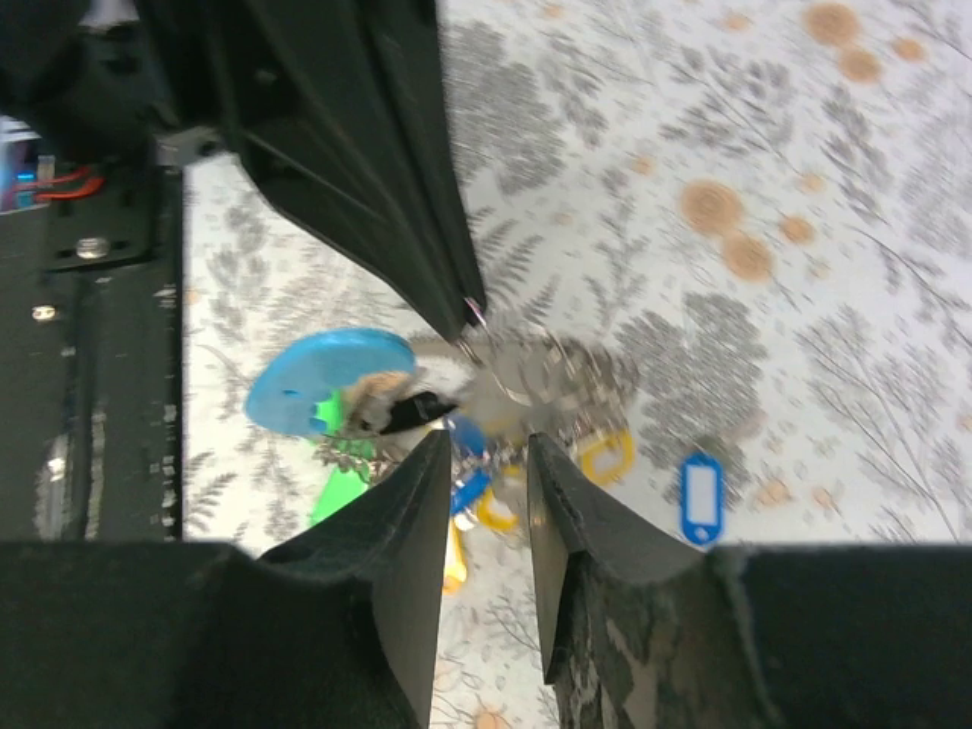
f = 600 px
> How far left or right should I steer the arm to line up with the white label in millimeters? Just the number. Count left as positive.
-114
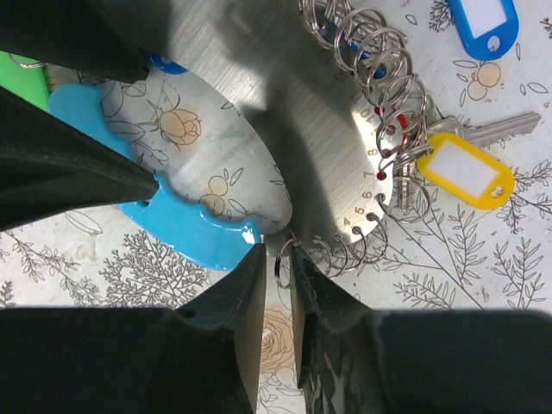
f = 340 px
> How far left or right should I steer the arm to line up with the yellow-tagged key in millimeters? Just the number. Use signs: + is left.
-79
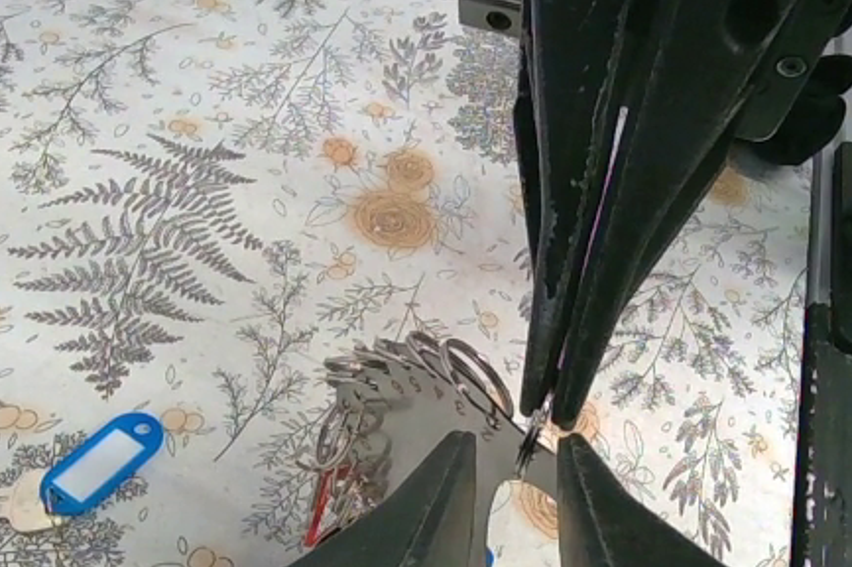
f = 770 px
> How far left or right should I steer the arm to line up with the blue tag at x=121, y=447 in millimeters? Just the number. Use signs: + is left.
154
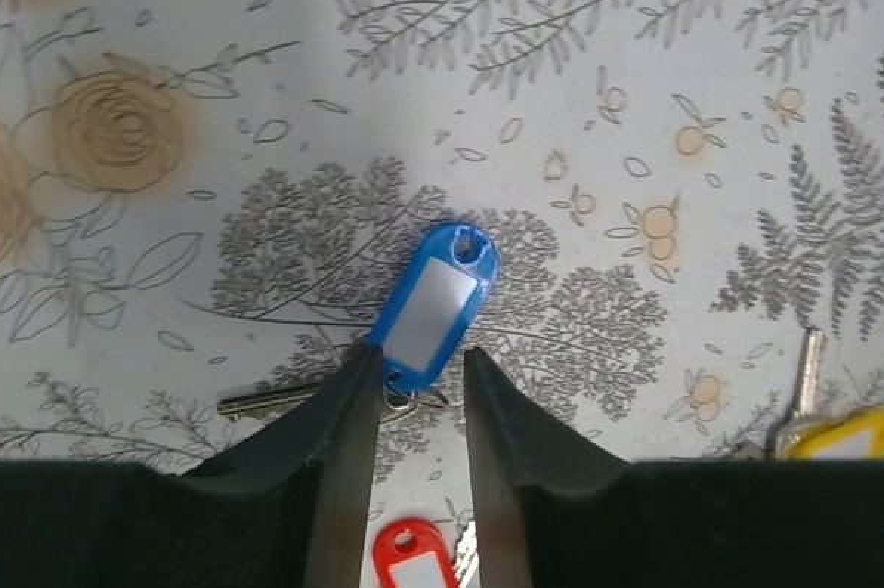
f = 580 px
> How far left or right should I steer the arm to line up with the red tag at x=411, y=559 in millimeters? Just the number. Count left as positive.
3
